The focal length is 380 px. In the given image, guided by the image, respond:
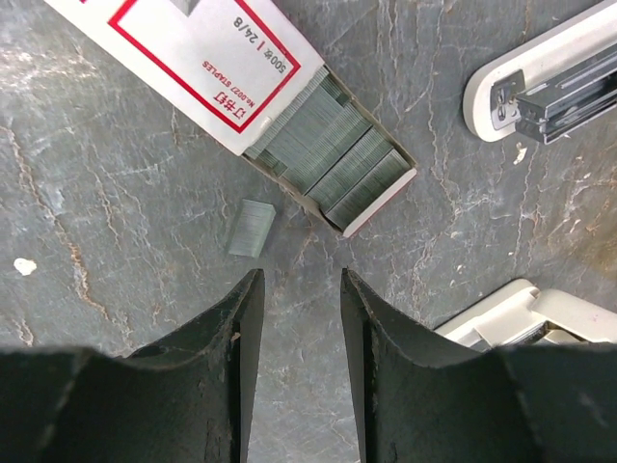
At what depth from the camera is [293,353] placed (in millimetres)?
202

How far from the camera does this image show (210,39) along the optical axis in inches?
3.66

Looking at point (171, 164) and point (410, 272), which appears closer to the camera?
point (171, 164)

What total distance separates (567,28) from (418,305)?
0.462 ft

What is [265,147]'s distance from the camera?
122mm

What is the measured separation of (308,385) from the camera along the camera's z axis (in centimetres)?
22.4

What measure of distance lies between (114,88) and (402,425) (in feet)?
0.368

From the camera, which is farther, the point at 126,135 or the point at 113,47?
the point at 126,135

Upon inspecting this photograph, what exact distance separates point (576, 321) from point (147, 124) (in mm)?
218

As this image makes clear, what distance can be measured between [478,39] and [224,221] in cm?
11.3

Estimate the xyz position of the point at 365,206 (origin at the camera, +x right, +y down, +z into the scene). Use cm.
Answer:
(2.3, -1.0, 14.7)

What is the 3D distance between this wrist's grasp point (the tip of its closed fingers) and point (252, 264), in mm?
24

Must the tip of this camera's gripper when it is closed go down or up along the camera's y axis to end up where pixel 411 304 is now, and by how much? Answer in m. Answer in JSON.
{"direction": "down", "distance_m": 0.022}

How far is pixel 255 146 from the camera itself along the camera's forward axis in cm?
12.0

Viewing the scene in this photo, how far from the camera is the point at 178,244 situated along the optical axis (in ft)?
0.470

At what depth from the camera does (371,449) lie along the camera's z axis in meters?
0.088

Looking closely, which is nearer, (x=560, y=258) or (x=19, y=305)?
(x=19, y=305)

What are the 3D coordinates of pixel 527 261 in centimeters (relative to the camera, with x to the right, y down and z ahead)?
(12.9, 1.7, 21.8)

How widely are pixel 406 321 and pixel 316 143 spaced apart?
0.066 metres

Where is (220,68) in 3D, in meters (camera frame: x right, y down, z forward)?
(-0.023, -0.043, 0.098)

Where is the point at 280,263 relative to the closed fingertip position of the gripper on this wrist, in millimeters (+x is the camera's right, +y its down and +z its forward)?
(-9, -5, 14)

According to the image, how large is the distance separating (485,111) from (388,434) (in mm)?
118

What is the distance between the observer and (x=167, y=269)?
148 millimetres

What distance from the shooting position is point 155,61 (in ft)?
0.305

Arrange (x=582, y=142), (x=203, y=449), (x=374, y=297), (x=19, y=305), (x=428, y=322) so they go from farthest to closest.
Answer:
(x=428, y=322), (x=582, y=142), (x=19, y=305), (x=374, y=297), (x=203, y=449)

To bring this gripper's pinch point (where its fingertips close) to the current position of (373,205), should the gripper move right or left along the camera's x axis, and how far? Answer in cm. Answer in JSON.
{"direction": "right", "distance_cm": 2.7}

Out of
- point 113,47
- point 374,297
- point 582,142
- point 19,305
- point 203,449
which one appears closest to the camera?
point 203,449
